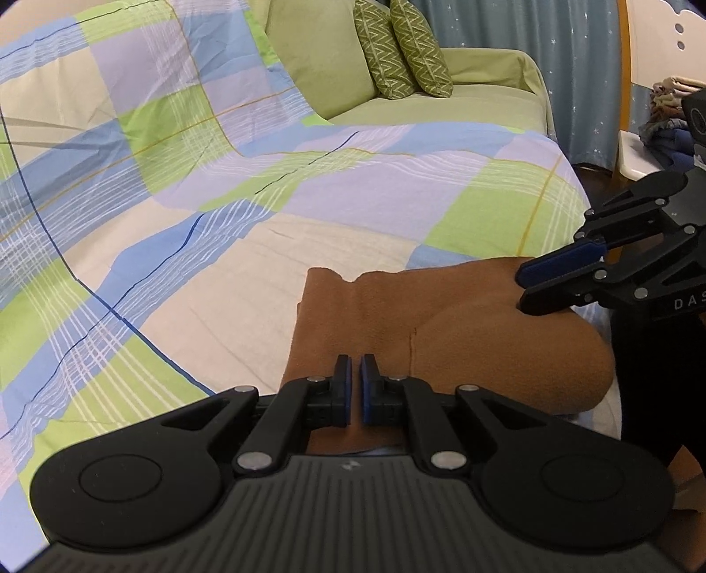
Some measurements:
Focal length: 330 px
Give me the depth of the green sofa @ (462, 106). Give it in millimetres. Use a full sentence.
Measured from the camera, the green sofa @ (462, 106) is 737 mm away.
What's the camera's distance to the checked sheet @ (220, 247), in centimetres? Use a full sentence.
Looking through the camera, the checked sheet @ (220, 247) is about 27.3 cm away.
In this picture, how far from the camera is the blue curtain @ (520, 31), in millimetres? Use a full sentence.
The blue curtain @ (520, 31) appears at a camera distance of 954 mm.
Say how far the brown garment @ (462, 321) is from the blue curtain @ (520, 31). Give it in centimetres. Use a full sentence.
The brown garment @ (462, 321) and the blue curtain @ (520, 31) sit about 152.4 cm from each other.
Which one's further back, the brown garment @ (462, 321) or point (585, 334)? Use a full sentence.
Of the brown garment @ (462, 321) and point (585, 334), the camera is farther from the brown garment @ (462, 321).
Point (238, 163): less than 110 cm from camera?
yes
